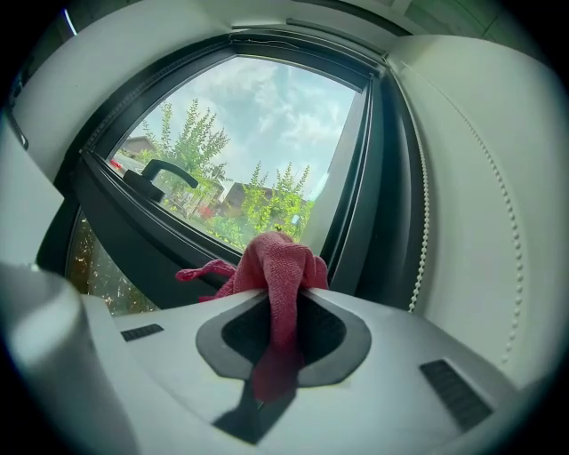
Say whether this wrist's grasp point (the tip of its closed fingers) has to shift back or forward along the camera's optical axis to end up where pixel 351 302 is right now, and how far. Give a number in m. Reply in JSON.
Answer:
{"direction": "back", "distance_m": 0.035}

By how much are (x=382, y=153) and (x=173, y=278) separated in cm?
32.4

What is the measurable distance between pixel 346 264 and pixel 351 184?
0.117 metres

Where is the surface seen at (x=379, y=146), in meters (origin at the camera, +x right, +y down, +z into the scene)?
(0.146, -0.124, 0.172)

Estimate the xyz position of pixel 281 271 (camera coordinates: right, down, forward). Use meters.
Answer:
(-0.004, 0.034, 0.092)

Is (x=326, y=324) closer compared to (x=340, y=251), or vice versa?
(x=326, y=324)

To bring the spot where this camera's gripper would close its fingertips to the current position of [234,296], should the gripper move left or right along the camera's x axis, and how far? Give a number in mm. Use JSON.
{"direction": "left", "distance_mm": 29}

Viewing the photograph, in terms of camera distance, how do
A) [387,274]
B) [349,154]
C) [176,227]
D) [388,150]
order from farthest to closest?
1. [349,154]
2. [388,150]
3. [176,227]
4. [387,274]

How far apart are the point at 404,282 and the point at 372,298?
3.4 centimetres

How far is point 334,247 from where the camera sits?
0.507ft

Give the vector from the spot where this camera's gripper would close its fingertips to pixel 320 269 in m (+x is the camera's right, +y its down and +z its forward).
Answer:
(0.035, -0.014, 0.001)

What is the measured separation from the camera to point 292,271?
93mm

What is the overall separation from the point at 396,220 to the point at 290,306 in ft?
0.445

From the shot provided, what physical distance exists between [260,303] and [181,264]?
10.4 cm

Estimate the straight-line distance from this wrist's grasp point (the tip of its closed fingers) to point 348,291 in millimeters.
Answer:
71

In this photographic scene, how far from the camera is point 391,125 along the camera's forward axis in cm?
17.8

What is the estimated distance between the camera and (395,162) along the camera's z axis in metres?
0.150

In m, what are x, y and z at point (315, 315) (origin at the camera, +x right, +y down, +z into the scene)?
(0.017, 0.057, 0.073)

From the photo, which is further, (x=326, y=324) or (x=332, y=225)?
(x=332, y=225)

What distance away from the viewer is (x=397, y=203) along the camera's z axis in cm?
12.8

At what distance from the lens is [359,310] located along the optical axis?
6.1cm

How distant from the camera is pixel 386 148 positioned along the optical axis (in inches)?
6.65

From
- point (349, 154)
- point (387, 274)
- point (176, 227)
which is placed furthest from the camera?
point (349, 154)

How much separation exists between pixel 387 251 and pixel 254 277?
0.423ft

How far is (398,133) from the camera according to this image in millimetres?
160

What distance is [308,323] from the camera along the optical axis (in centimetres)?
7.8

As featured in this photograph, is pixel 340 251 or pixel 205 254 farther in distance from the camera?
pixel 340 251
